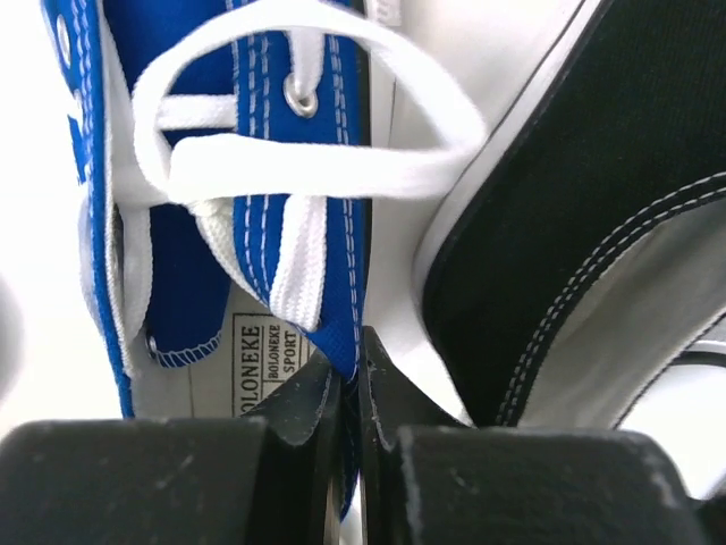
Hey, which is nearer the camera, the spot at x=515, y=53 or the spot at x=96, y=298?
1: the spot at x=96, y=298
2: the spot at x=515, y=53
1
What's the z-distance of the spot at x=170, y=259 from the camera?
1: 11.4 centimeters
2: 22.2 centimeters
1
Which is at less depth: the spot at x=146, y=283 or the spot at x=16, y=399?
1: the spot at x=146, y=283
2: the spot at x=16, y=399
1
